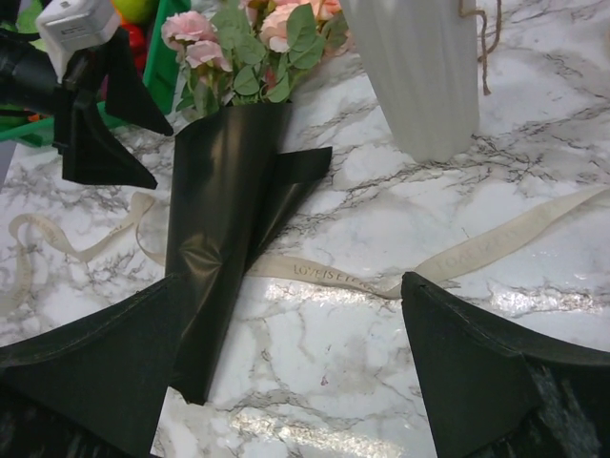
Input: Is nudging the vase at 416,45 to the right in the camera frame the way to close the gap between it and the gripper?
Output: No
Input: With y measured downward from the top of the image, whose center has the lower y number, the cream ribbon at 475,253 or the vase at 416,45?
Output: The vase
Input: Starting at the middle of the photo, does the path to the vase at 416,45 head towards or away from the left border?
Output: Away from
